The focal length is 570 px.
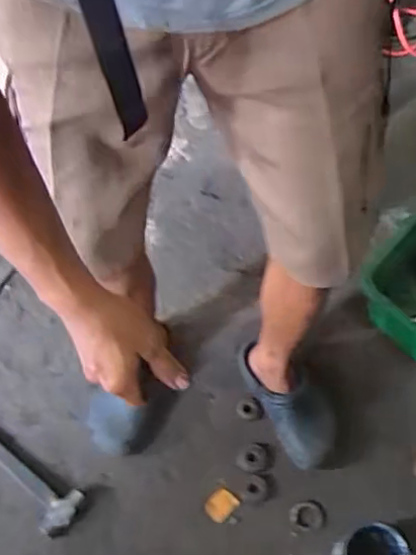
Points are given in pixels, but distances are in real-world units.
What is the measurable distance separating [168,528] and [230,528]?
0.342ft

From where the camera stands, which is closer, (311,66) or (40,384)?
(311,66)

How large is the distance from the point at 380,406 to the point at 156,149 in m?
0.606

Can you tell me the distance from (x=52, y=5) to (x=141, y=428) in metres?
0.660

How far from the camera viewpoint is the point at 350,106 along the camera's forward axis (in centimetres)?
54.0

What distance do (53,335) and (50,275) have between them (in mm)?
718

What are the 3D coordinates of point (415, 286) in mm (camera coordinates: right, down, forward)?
(428, 23, 1142)

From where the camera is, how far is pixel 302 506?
0.916 m

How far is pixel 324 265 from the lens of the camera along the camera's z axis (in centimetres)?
64.2

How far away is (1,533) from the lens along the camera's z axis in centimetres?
92.2

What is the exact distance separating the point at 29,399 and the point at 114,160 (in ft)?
2.023

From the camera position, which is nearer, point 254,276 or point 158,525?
point 158,525

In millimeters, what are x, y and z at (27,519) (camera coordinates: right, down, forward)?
(-301, 409, 927)

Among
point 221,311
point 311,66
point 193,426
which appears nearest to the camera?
point 311,66

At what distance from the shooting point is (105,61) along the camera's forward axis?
0.440 metres

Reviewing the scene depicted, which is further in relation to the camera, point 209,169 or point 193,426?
point 209,169

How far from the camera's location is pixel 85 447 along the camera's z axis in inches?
39.34

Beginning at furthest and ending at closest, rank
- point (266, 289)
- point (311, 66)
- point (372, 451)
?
1. point (372, 451)
2. point (266, 289)
3. point (311, 66)

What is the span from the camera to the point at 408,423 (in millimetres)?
912

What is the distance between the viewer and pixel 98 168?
602 millimetres

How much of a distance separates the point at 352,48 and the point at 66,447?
2.611 feet

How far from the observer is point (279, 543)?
894 millimetres

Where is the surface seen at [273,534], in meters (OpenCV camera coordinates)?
(0.112, 0.437, 0.901)
